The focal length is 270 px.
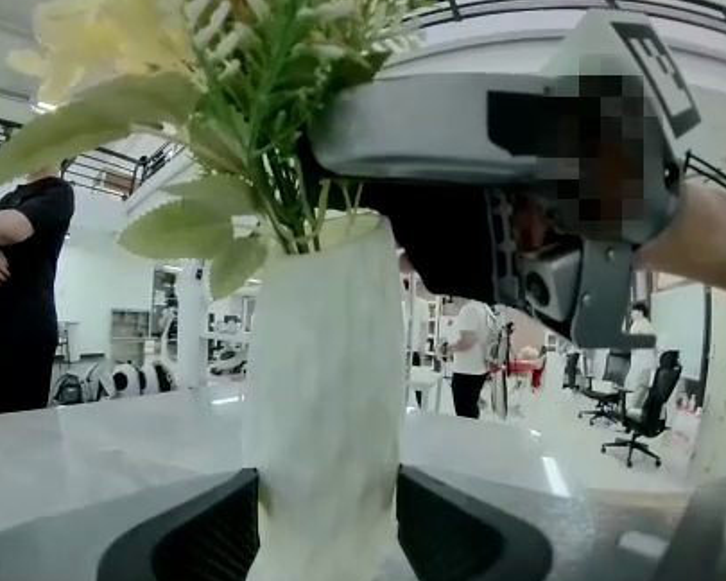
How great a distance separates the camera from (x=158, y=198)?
301.8cm

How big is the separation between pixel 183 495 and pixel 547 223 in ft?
1.048

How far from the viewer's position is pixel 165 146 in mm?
3578

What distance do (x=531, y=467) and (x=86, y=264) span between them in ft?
20.155

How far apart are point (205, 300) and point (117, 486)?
8.934 feet

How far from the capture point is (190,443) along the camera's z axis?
0.248 m

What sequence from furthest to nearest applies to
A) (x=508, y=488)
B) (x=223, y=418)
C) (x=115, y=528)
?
(x=223, y=418) → (x=508, y=488) → (x=115, y=528)

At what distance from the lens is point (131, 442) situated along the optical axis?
21.5cm

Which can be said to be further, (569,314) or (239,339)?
(239,339)

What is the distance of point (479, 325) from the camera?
2.135m

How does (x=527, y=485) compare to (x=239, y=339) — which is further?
(x=239, y=339)

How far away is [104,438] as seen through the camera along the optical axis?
0.204 meters

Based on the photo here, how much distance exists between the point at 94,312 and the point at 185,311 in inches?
132.08

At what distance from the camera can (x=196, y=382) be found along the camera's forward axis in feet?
7.452

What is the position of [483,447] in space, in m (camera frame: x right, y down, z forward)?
(0.166, 0.202, 0.312)

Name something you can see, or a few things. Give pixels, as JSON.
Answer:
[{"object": "white textured vase", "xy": [325, 407]}]

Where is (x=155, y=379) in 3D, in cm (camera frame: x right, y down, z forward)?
(-195.2, 78.7, 200.8)

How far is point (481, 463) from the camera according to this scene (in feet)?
0.870
